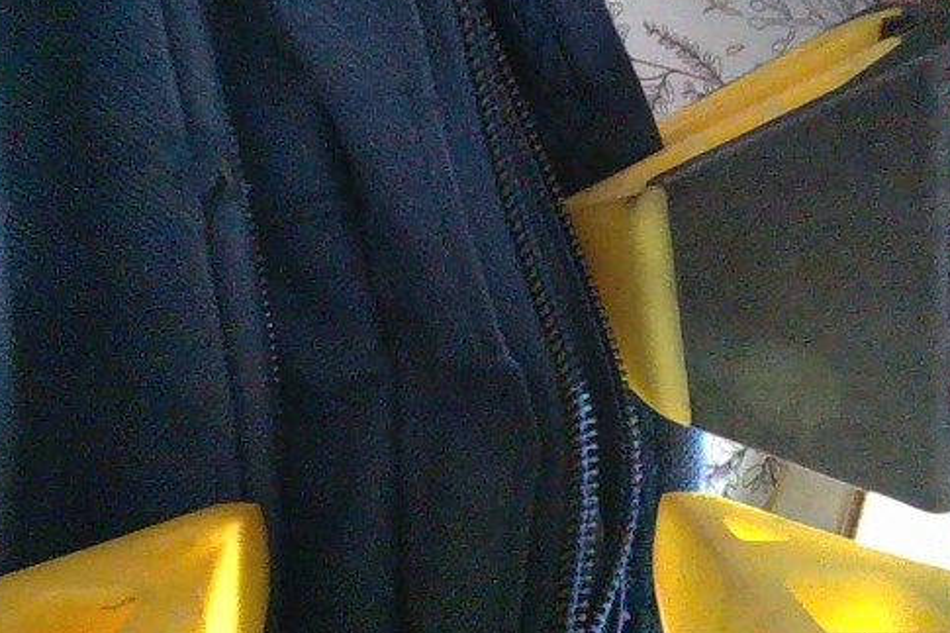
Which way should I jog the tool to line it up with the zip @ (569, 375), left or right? right
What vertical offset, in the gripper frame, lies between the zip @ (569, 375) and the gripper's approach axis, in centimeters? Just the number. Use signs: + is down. -2.0
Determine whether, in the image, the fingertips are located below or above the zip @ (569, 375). below
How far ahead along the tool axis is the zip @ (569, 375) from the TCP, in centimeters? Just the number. 0.6
